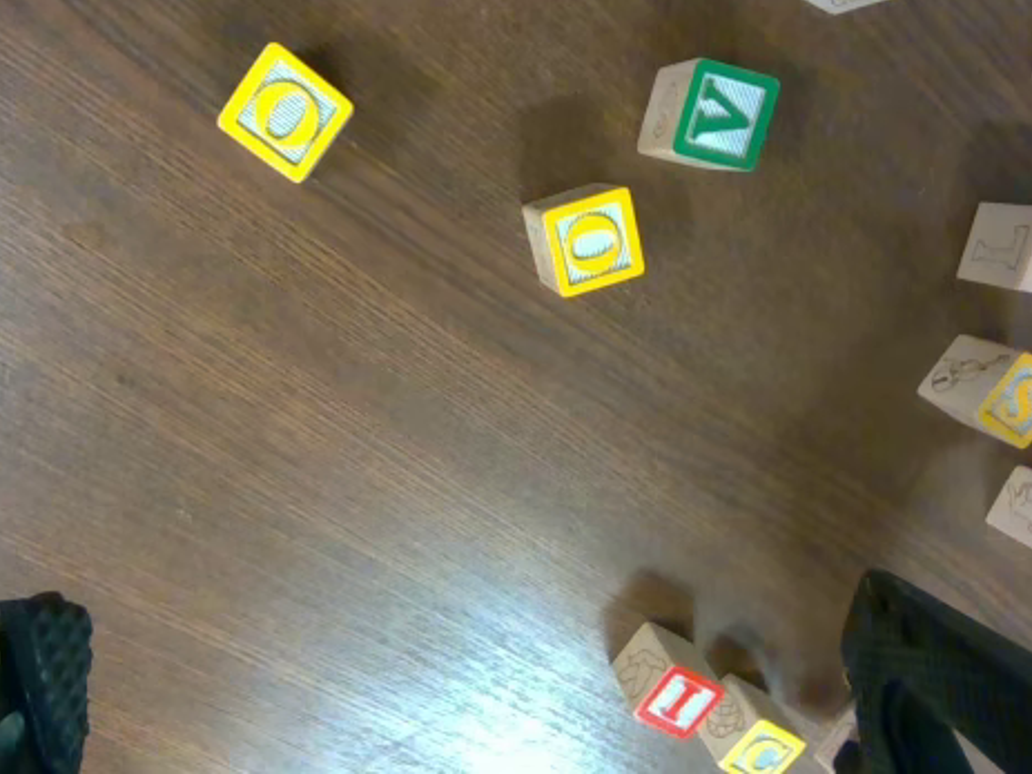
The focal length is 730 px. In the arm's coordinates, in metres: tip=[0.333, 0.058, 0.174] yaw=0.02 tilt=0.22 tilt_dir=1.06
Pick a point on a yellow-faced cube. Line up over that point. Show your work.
Yellow-faced cube: at (288, 112)
Spot straight below the gripper: (387, 334)
Offset right in the picture ≈ -0.031 m
Offset up in the picture ≈ 0.076 m
Picture right, in the arm's axes = (cos(yaw), sin(yaw)) = (cos(0.02), sin(0.02)) = (1.000, 0.020)
Picture up, in the arm's axes = (-sin(yaw), cos(yaw)) = (-0.020, 1.000)
Move = offset right × picture right + offset up × picture up = -0.031 × (1.000, 0.020) + 0.076 × (-0.020, 1.000) = (-0.033, 0.075) m
New position = tip + move = (0.333, 0.058) + (-0.033, 0.075) = (0.300, 0.133) m
Distance to move = √((-0.033)² + 0.075²) = 0.082 m
Already lined up (within 0.02 m)? 0.082 ≥ 0.02, so no
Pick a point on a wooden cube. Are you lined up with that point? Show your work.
Wooden cube: at (990, 384)
Spot straight below the gripper: (387, 334)
Offset right in the picture ≈ 0.231 m
Offset up in the picture ≈ -0.016 m
Picture right, in the arm's axes = (cos(yaw), sin(yaw)) = (cos(0.02), sin(0.02)) = (1.000, 0.020)
Picture up, in the arm's axes = (-sin(yaw), cos(yaw)) = (-0.020, 1.000)
Move = offset right × picture right + offset up × picture up = 0.231 × (1.000, 0.020) + (-0.016) × (-0.020, 1.000) = (0.231, -0.011) m
New position = tip + move = (0.333, 0.058) + (0.231, -0.011) = (0.564, 0.047) m
Distance to move = √(0.231² + (-0.011)²) = 0.231 m
Lined up (within 0.02 m)? 0.231 ≥ 0.02, so no
